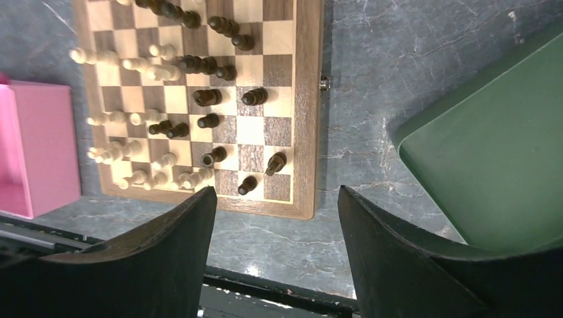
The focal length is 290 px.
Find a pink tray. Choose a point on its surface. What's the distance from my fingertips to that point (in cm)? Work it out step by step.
Where the fingertips would meet: pixel (276, 193), depth: about 14.9 cm
Pink tray: pixel (40, 177), depth: about 36.3 cm
Forward = object depth - fingertip depth = 36.3 - 14.9 = 21.4 cm
Right of the fingertips: about -30.5 cm
Down from the fingertips: about 0.5 cm
Straight-line distance = sqrt(forward^2 + right^2 + down^2) = sqrt(21.4^2 + (-30.5)^2 + 0.5^2) = 37.3 cm
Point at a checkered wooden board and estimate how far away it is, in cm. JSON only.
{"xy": [268, 128], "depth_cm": 30.1}
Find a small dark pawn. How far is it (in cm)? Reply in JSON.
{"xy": [249, 185], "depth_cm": 30.4}
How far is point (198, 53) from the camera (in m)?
0.300
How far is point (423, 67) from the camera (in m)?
0.272
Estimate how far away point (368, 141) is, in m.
0.302
